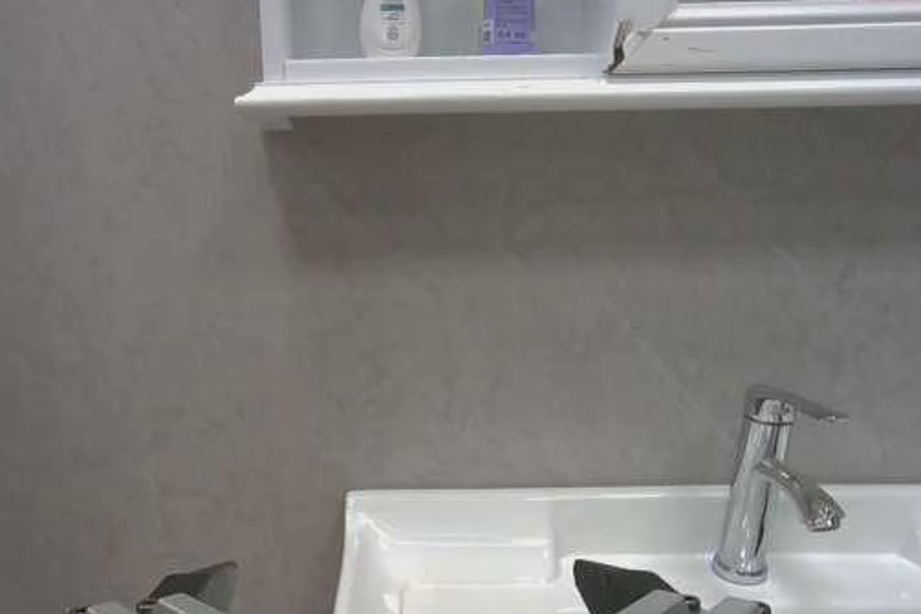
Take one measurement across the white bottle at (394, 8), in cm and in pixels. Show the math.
Real size: about 4.4 cm
Opposite edges: (363, 8), (418, 8)
Apparent size = 418 - 363 = 55 px
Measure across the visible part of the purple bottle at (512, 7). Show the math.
Real size: about 3.9 cm
Opposite edges: (484, 7), (533, 7)
Apparent size = 533 - 484 = 49 px
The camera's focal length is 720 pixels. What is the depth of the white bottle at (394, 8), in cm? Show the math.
Distance from the camera = focal length * real size / apparent size = 720 * 4.4 / 55 = 57.6 cm
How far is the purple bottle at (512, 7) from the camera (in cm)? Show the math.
Distance from the camera = focal length * real size / apparent size = 720 * 3.9 / 49 = 57.3 cm
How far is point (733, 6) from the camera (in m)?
0.556
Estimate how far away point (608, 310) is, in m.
0.726
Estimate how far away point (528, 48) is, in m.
0.583
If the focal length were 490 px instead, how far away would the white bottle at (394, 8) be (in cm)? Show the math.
Distance from the camera = focal length * real size / apparent size = 490 * 4.4 / 55 = 39.2 cm
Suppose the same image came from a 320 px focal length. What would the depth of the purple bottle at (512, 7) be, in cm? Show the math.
Distance from the camera = focal length * real size / apparent size = 320 * 3.9 / 49 = 25.5 cm
